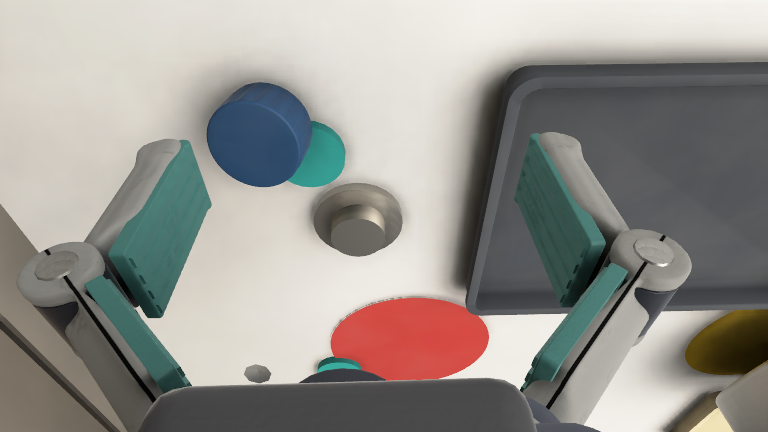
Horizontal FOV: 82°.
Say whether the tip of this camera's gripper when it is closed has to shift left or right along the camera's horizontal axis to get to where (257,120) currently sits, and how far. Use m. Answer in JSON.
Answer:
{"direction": "left", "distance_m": 0.039}

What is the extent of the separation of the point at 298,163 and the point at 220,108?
0.110 feet

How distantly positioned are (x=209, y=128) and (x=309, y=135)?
0.122 ft

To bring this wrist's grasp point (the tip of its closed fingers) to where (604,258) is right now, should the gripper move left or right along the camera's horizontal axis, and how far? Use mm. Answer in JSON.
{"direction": "right", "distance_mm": 58}

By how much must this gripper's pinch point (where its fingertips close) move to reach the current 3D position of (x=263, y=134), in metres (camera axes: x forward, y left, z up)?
(0.028, 0.038, 0.016)

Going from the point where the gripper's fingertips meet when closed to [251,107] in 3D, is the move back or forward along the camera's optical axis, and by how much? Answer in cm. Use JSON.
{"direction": "forward", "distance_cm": 2.2}

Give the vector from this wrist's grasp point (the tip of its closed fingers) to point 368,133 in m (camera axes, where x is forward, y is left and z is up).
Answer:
(0.055, 0.000, 0.021)

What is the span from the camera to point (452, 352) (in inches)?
12.31

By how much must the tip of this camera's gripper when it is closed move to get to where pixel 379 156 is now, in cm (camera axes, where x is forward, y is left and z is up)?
(6.4, -0.4, 1.2)

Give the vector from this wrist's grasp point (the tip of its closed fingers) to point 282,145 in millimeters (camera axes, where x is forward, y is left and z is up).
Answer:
(30, 31, 12)

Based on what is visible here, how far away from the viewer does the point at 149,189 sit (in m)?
0.11

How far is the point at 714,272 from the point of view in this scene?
0.26 metres

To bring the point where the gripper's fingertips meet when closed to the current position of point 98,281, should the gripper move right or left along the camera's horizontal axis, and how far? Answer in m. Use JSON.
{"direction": "left", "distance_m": 0.050}

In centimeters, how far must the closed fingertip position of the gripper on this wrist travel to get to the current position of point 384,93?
5.6

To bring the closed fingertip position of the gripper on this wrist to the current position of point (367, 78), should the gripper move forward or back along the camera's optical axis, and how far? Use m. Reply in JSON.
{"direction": "forward", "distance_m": 0.038}

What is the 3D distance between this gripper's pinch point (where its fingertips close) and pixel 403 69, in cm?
5.7

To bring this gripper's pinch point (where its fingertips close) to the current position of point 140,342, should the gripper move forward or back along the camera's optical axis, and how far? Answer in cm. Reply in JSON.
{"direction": "back", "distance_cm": 5.7}

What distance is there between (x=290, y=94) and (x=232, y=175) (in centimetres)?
3.9

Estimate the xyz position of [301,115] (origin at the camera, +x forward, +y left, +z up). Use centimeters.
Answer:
(17.3, 3.2, 3.9)

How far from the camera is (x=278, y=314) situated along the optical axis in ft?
0.92
